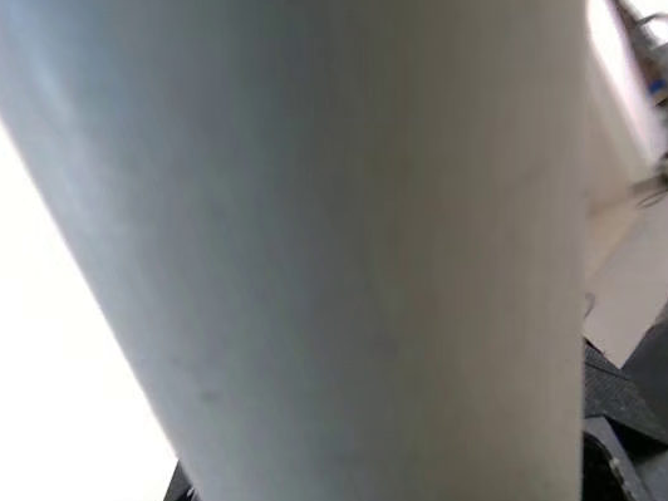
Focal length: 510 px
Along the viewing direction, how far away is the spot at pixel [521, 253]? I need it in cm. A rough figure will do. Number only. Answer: 5
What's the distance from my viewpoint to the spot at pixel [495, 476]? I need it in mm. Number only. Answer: 58
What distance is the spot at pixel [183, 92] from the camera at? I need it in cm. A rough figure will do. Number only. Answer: 4
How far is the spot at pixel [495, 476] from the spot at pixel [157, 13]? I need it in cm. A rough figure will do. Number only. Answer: 6
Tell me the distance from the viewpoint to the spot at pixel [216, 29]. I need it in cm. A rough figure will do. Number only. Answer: 4
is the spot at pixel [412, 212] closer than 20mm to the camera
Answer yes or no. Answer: no
